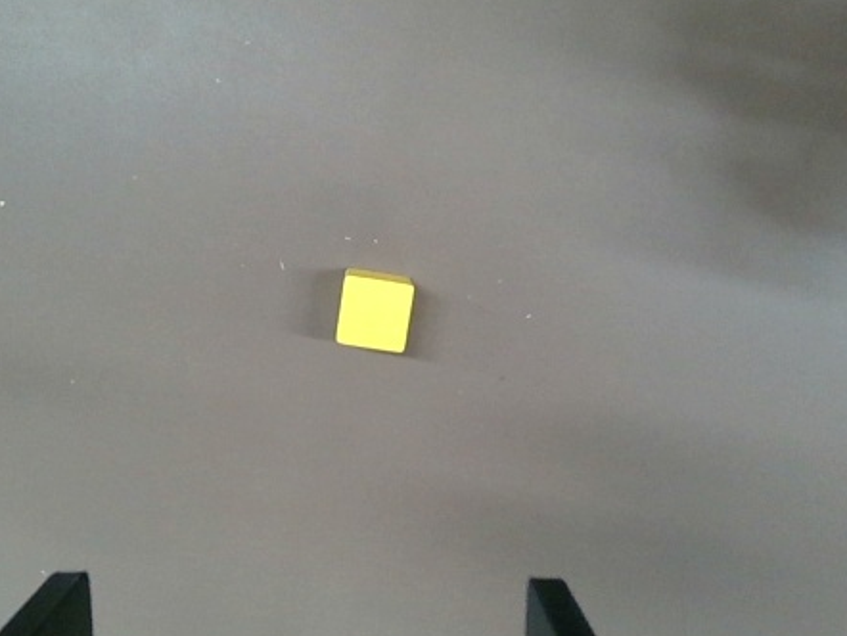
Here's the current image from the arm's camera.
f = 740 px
Question: How far away along the pointing direction is the yellow block from the gripper fingertips in millimeters?
Answer: 362 mm

Question: Is the yellow block on the gripper's line, within 20 mm? Return a boolean.
Answer: false

